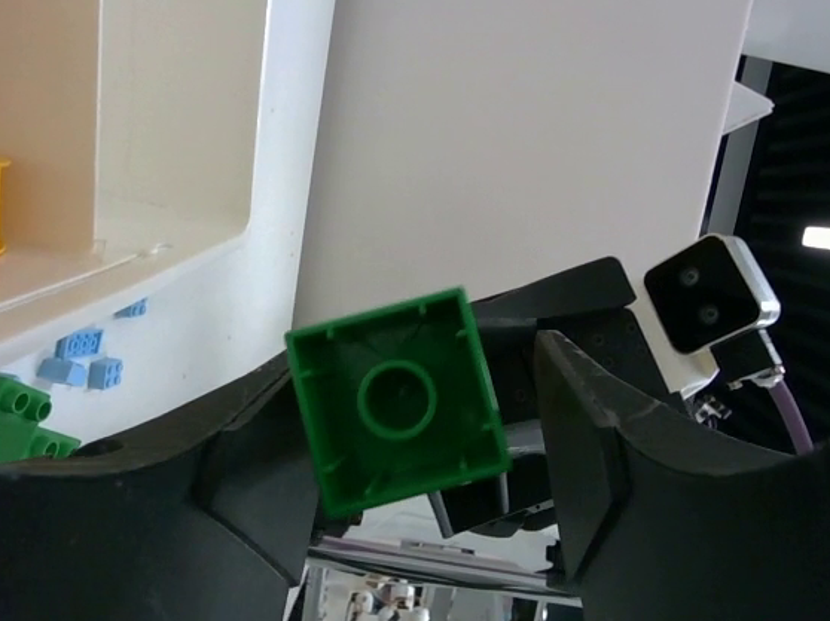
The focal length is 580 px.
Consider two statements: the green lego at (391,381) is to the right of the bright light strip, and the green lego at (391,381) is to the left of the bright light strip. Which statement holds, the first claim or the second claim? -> the second claim
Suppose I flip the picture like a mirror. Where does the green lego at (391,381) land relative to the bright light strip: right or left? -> right
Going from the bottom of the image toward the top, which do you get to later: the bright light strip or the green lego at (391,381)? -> the bright light strip
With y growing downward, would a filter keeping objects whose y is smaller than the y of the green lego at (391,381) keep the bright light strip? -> yes
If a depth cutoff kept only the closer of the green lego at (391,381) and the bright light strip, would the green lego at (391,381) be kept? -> yes
